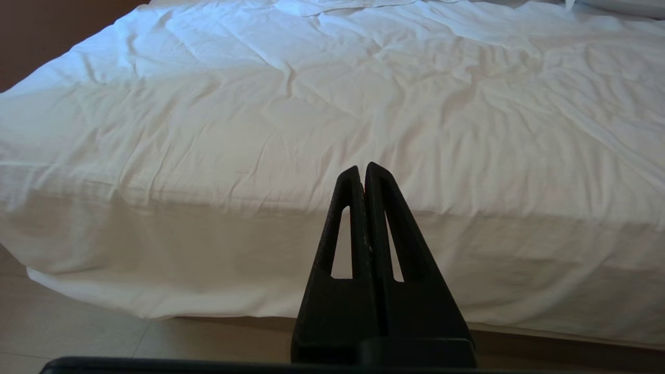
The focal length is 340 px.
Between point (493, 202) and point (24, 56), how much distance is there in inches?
72.30

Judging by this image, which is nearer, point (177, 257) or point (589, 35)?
point (177, 257)

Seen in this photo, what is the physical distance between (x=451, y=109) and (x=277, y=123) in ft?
0.813

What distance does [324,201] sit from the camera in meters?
0.411

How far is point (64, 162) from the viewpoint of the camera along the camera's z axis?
1.533 feet

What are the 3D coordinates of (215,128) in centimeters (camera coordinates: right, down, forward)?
(-16.2, -8.8, 48.2)

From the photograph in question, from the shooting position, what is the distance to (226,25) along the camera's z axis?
0.781 meters

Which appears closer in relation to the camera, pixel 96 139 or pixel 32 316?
pixel 96 139

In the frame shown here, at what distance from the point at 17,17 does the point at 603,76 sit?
76.27 inches

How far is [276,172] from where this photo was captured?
0.429 metres

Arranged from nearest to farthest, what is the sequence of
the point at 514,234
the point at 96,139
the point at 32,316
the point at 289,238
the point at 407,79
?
the point at 514,234 → the point at 289,238 → the point at 96,139 → the point at 407,79 → the point at 32,316

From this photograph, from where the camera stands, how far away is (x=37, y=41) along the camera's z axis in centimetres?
143.0

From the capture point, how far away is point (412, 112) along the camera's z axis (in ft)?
1.571

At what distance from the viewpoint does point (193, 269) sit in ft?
1.742

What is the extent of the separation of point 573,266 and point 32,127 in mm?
766

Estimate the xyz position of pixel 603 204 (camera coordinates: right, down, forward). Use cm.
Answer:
(30.8, 1.6, 37.7)

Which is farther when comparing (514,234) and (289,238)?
(289,238)

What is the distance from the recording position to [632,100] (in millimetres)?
487

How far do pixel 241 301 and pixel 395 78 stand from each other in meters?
0.443

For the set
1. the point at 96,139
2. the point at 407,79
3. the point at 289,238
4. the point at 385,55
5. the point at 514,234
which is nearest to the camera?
the point at 514,234

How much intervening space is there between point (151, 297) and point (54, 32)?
5.129ft

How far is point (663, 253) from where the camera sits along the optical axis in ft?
1.236

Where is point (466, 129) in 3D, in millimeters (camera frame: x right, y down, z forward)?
(177, -79, 441)
